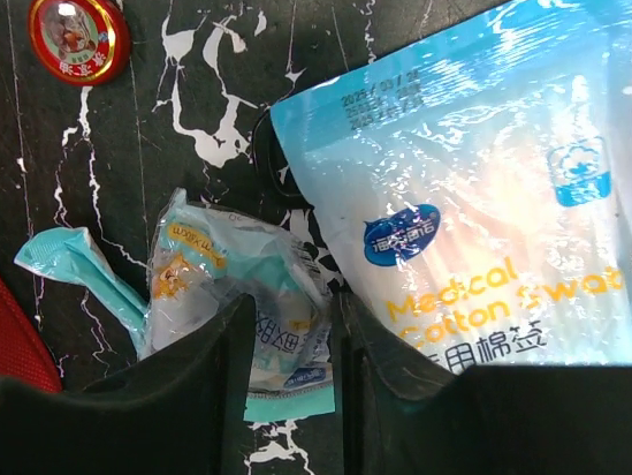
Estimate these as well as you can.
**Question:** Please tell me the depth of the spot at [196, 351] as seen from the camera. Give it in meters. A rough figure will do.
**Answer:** 0.09 meters

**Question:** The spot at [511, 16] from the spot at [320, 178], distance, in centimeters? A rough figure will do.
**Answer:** 6 centimeters

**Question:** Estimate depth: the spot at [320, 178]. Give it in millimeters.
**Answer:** 129 millimeters

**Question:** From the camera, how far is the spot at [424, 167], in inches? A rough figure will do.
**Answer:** 5 inches

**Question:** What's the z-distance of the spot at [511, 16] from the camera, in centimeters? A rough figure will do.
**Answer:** 11 centimeters

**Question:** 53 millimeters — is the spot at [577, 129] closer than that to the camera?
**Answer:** no

